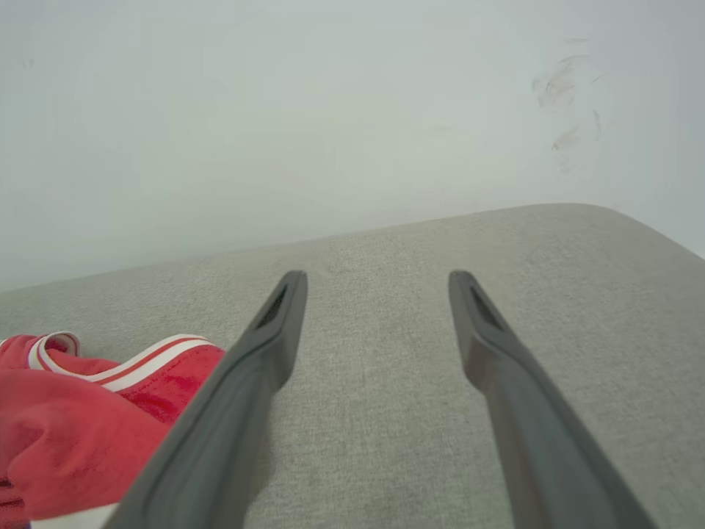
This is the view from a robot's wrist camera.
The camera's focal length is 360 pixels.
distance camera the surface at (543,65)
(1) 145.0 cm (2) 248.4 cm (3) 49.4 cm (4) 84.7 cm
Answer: 3
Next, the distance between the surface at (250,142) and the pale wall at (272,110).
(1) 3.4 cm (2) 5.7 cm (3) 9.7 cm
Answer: 2
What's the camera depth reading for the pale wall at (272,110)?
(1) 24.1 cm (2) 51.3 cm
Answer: 2
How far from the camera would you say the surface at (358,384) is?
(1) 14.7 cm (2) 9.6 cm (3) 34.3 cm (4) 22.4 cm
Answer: 4
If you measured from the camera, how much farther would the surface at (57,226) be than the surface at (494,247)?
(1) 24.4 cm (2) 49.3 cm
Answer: 1
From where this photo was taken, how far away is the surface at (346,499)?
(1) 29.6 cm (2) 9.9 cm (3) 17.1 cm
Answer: 3
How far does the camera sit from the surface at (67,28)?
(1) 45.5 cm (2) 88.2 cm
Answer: 1
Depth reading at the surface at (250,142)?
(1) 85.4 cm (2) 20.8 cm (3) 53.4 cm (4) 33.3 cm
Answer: 3
